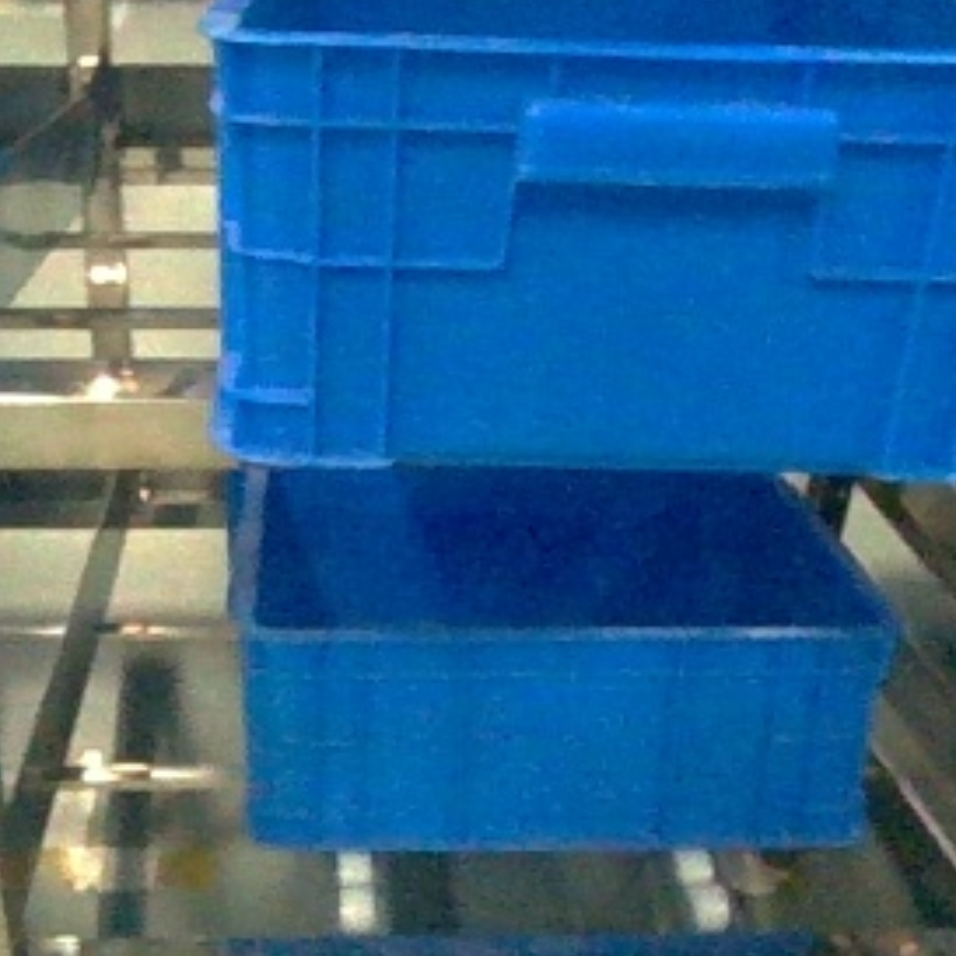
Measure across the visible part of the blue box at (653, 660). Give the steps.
Physical size ≈ 40.1 cm
Opposite edges: (246, 660), (887, 660)
Apparent size = 887 - 246 = 641 px
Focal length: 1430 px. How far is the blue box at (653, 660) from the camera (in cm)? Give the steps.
Distance = focal length * physical size / apparent size = 1430 * 40.1 / 641 = 89.5 cm
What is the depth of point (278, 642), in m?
0.861
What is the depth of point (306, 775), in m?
0.902
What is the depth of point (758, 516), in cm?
112.1
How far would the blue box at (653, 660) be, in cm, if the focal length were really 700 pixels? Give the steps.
Distance = focal length * physical size / apparent size = 700 * 40.1 / 641 = 43.8 cm
